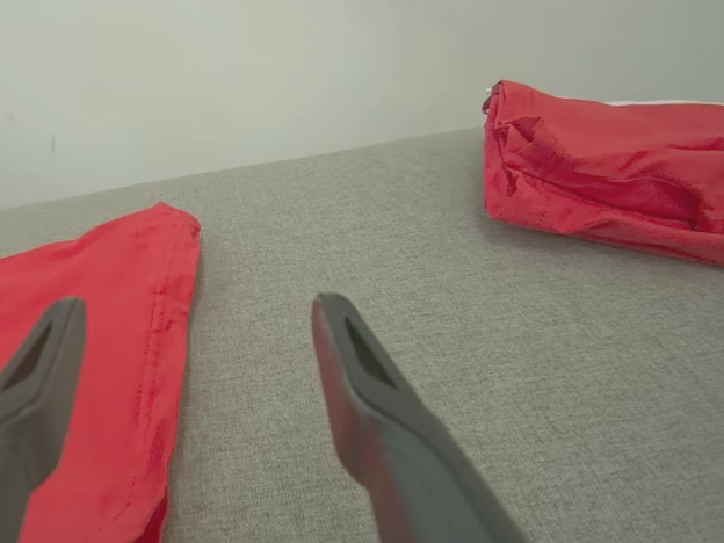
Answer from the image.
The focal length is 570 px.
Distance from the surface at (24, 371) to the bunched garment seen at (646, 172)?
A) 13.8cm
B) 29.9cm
B) 29.9cm

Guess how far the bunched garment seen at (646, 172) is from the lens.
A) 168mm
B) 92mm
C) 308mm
C) 308mm

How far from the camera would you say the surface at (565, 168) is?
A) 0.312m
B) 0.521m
A) 0.312m

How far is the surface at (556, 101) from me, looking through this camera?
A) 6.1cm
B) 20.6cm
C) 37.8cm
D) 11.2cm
C) 37.8cm

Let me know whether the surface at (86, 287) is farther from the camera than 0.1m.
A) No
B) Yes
B) Yes

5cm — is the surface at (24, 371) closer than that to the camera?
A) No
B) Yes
A) No

